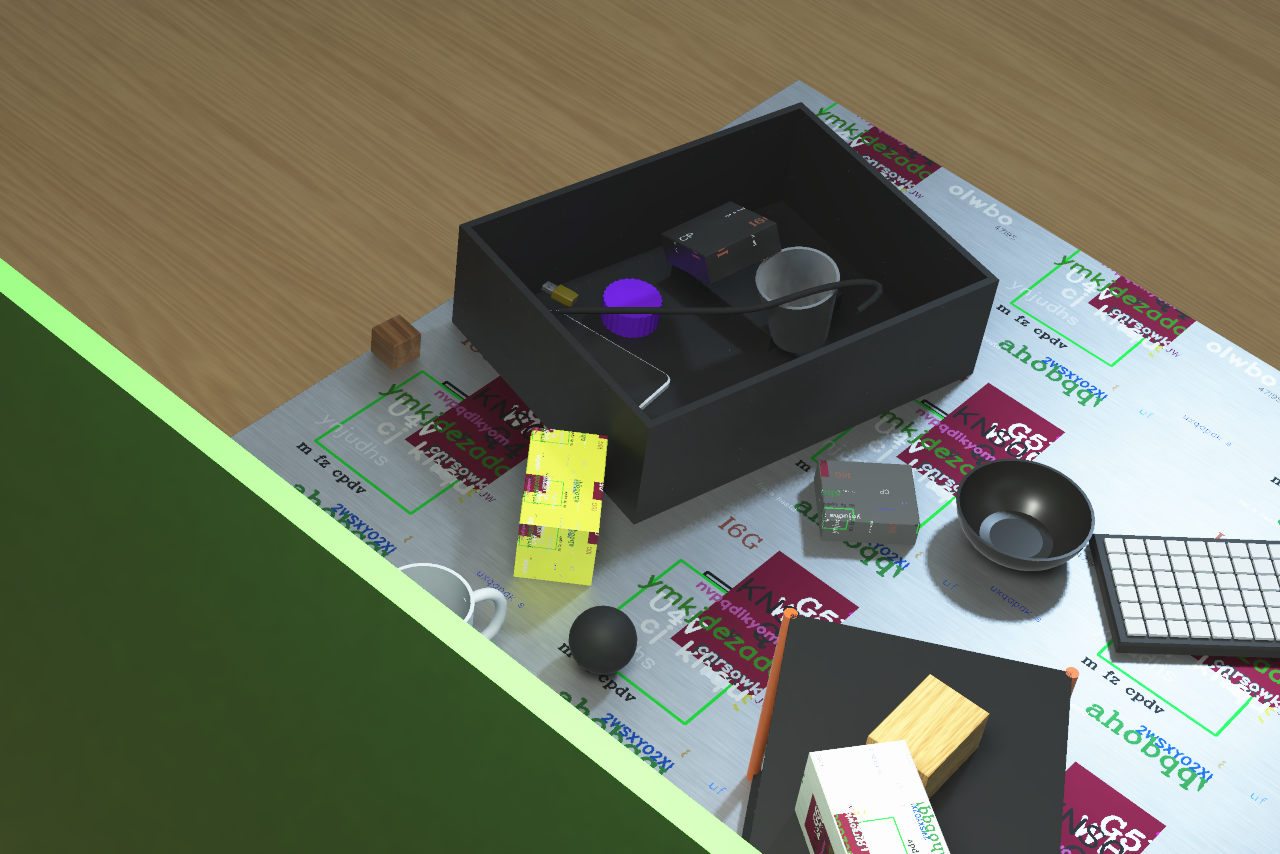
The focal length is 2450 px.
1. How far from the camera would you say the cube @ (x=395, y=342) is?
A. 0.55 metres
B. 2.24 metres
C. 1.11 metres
B
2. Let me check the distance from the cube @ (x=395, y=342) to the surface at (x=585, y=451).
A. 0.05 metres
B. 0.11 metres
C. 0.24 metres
C
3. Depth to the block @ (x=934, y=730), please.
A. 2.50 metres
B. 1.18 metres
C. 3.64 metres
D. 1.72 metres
D
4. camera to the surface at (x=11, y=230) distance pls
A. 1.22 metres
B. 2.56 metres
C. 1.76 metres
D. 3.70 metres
D
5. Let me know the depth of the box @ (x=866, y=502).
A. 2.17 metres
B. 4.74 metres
A
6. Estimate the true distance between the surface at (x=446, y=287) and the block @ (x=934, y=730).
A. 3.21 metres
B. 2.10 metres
B
